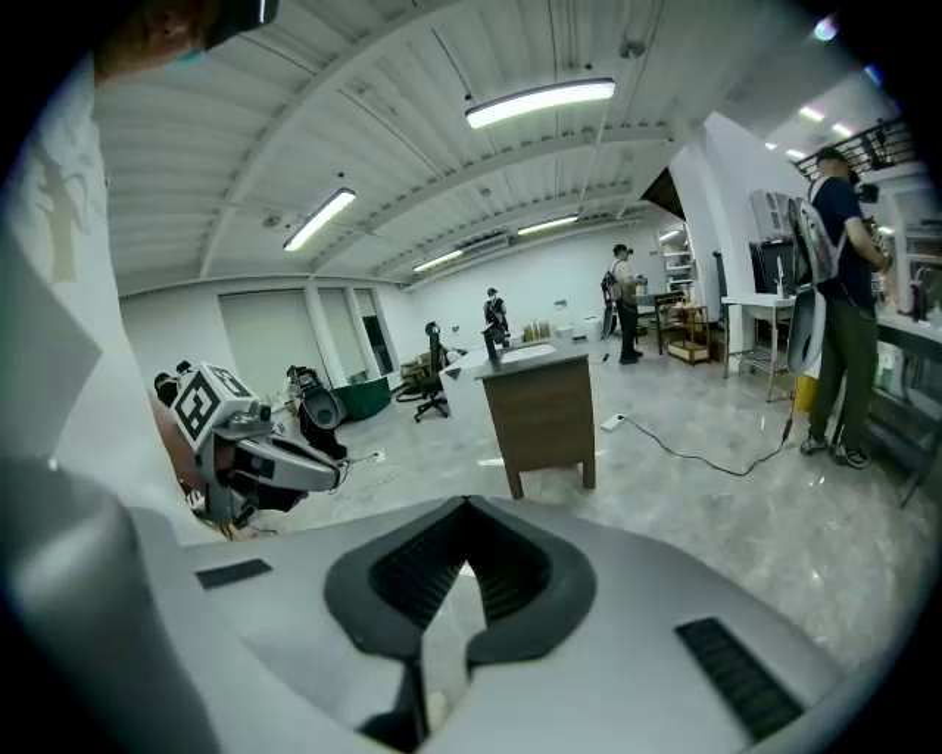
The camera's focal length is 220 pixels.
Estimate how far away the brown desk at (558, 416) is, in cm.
101.0
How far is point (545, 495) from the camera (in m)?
1.127
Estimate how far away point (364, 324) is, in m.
4.573
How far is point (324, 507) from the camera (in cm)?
146.4
